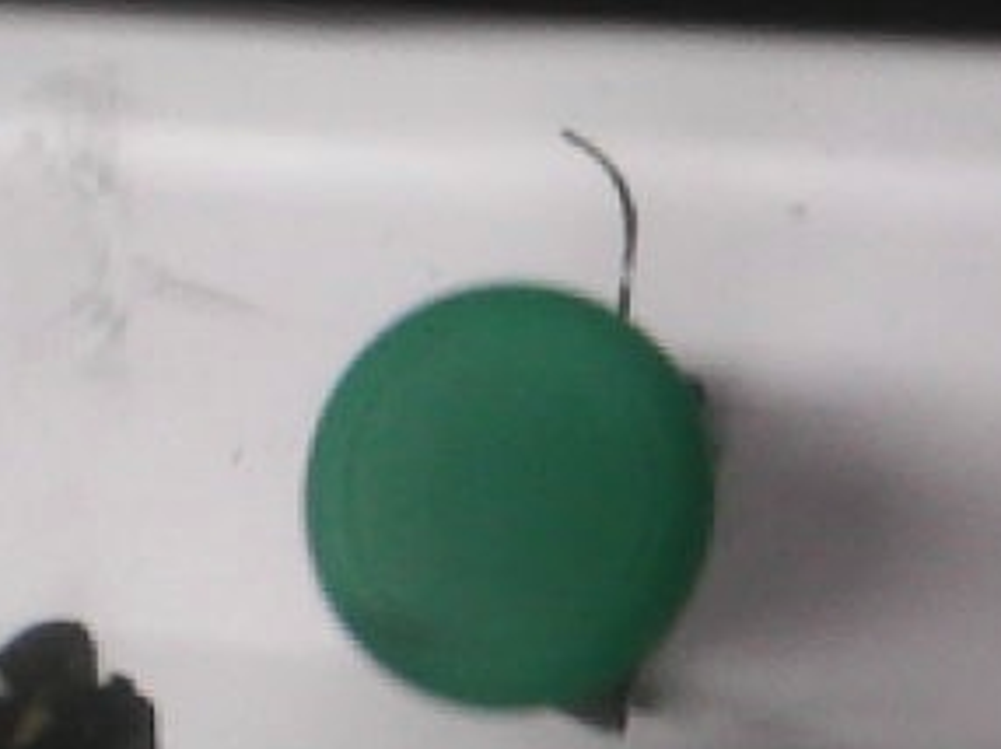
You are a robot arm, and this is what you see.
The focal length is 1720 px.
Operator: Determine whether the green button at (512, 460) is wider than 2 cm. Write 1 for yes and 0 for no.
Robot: 1
